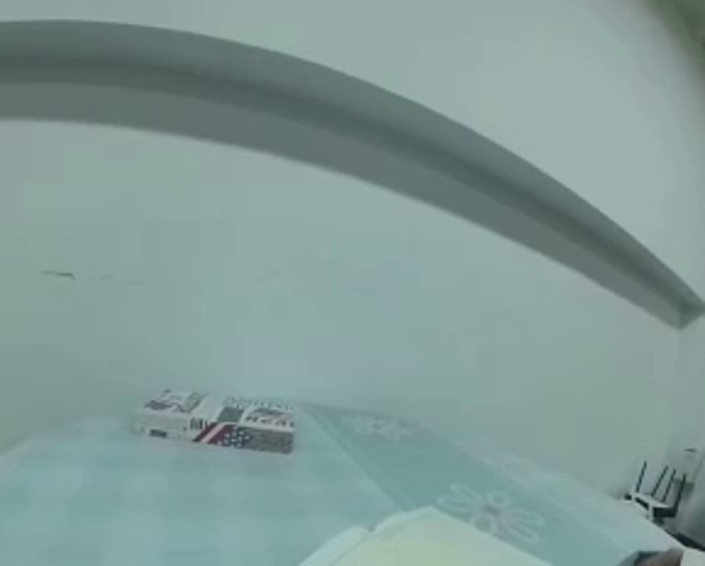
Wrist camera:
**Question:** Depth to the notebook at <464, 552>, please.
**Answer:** 12.3 inches

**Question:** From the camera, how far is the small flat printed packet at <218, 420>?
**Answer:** 20.2 inches

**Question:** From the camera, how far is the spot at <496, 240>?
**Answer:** 45.4 inches

